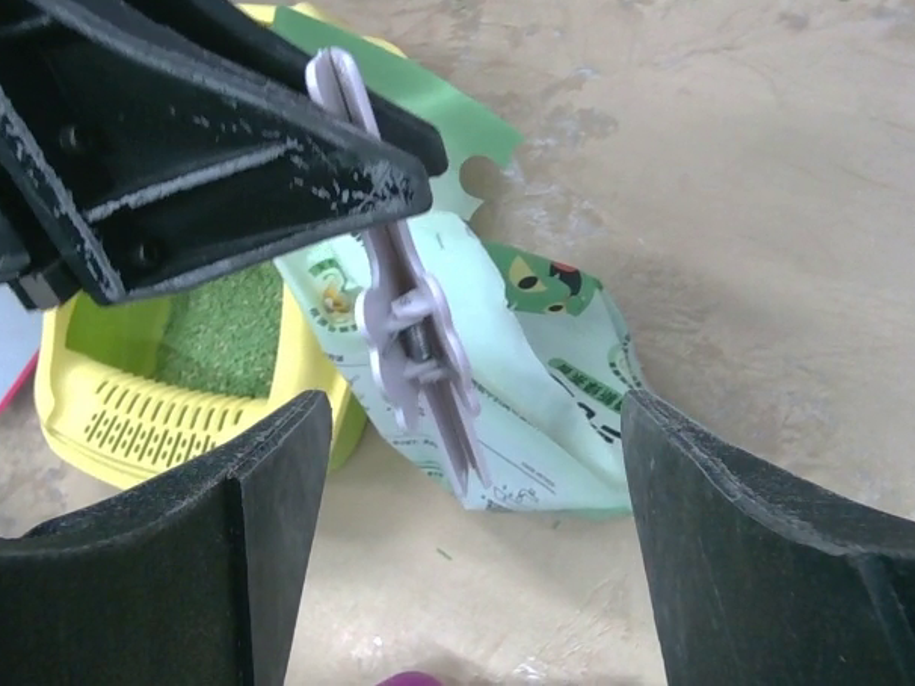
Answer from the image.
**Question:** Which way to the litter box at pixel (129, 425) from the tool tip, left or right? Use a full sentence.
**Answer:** With the gripper as reference, the litter box at pixel (129, 425) sits to the left.

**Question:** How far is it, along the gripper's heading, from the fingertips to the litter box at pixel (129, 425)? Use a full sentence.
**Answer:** Only counting the approach direction, the litter box at pixel (129, 425) is forward of the fingertip plane by 15.7 cm.

